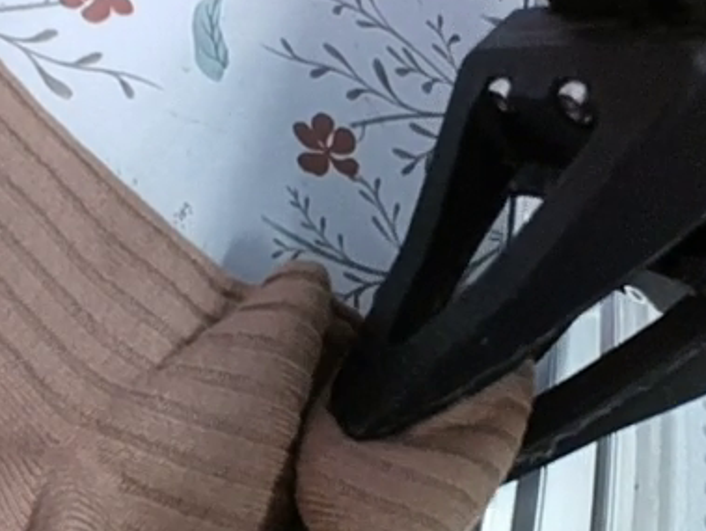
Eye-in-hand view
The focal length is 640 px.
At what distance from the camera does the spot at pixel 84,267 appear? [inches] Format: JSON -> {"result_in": 3.8}
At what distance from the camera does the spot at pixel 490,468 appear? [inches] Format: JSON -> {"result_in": 3.7}
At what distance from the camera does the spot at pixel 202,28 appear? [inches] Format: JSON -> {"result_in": 5.3}
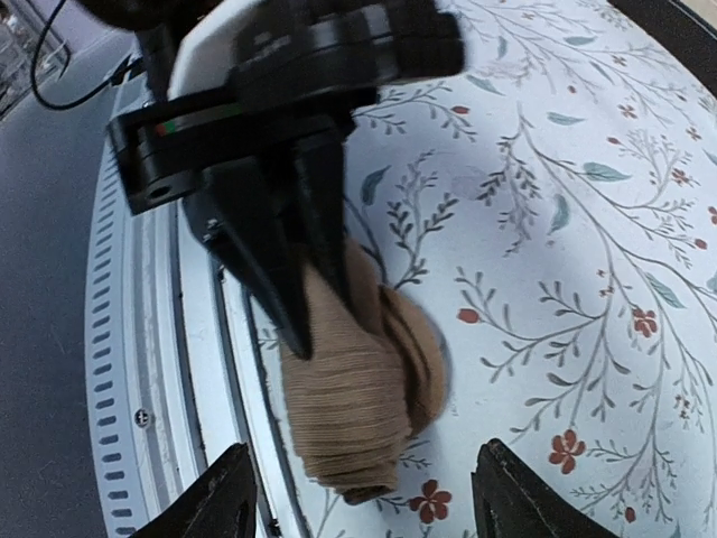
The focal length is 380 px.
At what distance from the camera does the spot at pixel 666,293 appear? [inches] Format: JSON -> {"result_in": 6.0}
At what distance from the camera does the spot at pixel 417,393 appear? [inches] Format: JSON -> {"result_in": 6.2}
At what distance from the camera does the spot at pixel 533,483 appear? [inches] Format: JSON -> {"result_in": 2.6}
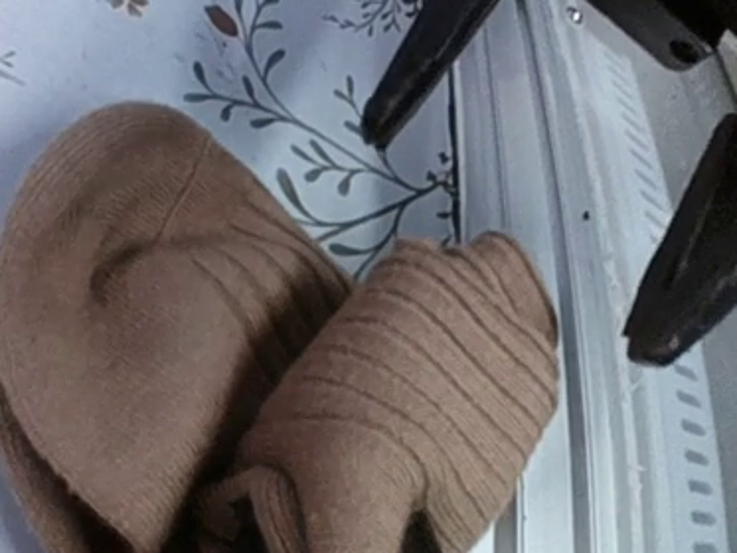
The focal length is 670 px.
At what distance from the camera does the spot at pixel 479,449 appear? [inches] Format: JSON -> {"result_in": 4.0}
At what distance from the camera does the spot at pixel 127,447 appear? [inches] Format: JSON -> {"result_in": 3.4}
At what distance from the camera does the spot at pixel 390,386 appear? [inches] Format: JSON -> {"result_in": 3.8}
